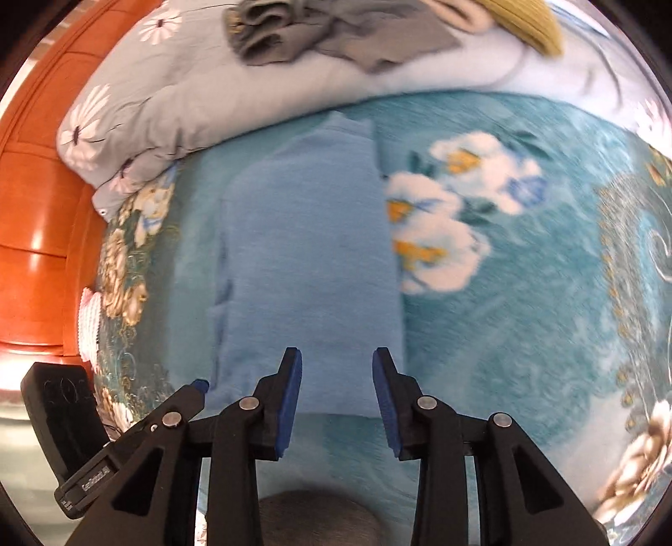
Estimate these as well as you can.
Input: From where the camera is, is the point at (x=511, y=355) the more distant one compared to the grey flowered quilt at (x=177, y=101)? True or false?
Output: False.
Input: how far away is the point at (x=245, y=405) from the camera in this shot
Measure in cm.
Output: About 7.3cm.
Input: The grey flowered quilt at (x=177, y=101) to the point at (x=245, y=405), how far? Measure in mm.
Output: About 421mm.
